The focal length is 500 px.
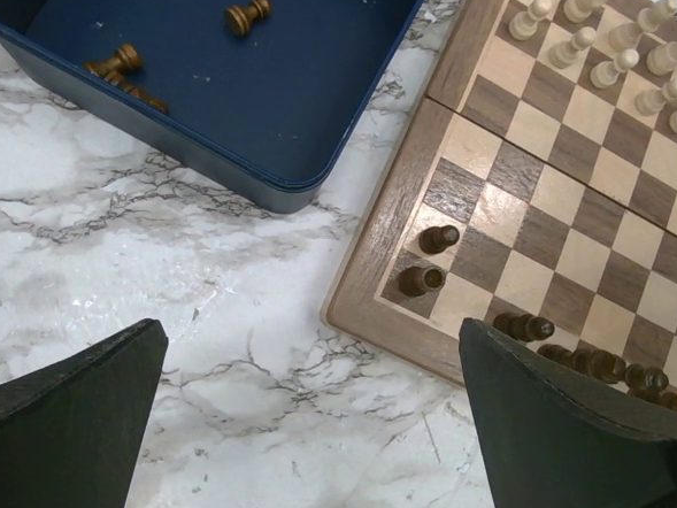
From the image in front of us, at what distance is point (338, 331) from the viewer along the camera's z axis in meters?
0.279

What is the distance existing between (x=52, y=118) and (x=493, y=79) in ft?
0.840

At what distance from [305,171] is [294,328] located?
92mm

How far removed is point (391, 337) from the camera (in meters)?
0.273

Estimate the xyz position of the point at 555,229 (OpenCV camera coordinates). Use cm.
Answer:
(13.1, -1.5, 30.0)

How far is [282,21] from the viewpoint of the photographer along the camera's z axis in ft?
1.006

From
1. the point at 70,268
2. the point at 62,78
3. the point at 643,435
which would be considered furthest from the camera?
the point at 70,268

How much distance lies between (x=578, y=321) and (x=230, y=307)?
0.206m

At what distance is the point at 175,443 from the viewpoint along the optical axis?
26.7 cm

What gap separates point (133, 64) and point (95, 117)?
0.036m

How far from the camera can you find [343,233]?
0.300 m

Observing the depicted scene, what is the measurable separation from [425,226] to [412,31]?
0.136 m

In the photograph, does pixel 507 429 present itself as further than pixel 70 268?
No

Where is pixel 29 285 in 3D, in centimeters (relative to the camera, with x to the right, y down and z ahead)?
(-16.5, 1.7, 26.2)

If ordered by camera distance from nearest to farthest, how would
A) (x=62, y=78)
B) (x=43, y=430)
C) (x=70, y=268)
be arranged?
(x=43, y=430), (x=62, y=78), (x=70, y=268)

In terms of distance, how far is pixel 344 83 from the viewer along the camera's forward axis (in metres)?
0.310

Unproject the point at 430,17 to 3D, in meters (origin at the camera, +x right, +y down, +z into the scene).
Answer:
(0.060, -0.155, 0.330)

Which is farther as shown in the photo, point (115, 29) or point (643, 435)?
point (115, 29)

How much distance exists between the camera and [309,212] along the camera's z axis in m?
0.297

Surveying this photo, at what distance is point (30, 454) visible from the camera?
81mm

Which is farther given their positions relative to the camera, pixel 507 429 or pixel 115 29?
pixel 115 29

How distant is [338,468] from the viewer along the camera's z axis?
0.283m

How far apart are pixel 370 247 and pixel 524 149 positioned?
115 mm
